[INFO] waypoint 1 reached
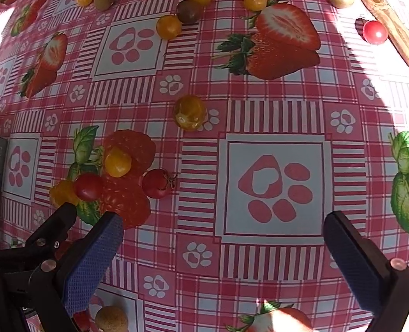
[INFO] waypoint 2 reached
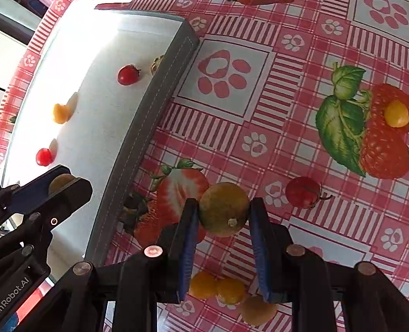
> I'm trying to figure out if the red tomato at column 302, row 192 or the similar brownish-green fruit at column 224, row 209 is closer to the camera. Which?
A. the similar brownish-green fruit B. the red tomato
A. the similar brownish-green fruit
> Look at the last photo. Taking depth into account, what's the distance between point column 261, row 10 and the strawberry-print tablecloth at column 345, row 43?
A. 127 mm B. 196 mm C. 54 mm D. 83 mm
D. 83 mm
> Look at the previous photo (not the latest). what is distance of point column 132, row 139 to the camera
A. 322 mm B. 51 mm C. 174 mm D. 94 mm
C. 174 mm
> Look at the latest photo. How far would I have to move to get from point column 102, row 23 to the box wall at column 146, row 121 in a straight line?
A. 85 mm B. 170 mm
B. 170 mm
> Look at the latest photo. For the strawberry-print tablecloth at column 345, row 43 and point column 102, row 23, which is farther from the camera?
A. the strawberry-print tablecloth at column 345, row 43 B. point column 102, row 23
B. point column 102, row 23
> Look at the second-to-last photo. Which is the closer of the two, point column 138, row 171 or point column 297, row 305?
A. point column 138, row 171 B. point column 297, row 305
B. point column 297, row 305
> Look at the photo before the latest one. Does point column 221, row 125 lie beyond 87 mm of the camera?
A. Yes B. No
A. Yes
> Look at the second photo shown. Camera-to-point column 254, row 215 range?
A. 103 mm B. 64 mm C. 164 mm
A. 103 mm
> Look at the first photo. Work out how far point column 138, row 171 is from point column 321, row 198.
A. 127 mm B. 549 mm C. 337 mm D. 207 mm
A. 127 mm
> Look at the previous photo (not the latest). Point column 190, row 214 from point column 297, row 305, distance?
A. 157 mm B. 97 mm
B. 97 mm
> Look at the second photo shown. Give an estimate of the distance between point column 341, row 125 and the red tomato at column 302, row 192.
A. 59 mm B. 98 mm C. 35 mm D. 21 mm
A. 59 mm
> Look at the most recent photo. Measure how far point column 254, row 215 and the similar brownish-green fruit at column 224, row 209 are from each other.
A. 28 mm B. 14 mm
B. 14 mm
